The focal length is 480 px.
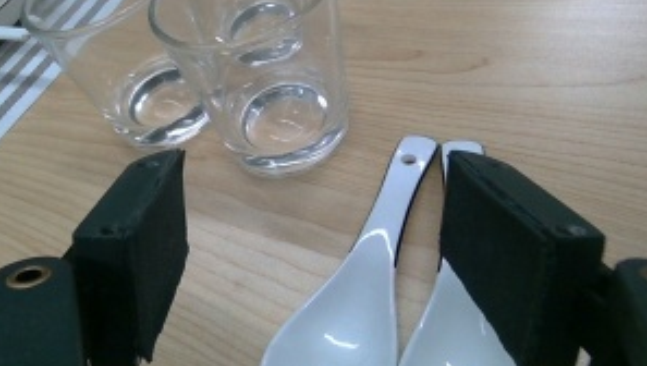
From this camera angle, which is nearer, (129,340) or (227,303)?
(129,340)

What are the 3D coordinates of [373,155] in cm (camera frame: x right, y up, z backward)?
(2.3, 1.3, -22.4)

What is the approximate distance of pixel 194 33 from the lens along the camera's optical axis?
20.0cm

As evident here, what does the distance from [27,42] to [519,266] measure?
0.380 m

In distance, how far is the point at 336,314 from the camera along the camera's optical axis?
0.567 feet

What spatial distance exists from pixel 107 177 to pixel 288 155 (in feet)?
0.341

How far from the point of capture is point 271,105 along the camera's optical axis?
0.598 ft

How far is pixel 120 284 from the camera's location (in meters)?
0.068

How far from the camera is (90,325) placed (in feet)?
0.228

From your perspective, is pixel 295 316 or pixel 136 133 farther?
pixel 136 133

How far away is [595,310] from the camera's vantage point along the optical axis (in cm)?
7.3

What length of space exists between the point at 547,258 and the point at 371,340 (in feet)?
0.338

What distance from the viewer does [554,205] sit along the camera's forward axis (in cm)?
8.1

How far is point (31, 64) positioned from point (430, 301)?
31.2 cm

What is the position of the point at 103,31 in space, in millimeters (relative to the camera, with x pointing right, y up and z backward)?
(-90, 62, -183)

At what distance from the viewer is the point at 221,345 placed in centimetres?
18.5

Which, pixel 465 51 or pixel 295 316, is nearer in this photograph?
pixel 295 316

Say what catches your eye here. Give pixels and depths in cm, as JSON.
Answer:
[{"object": "worktop", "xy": [578, 33], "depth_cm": 24.6}]
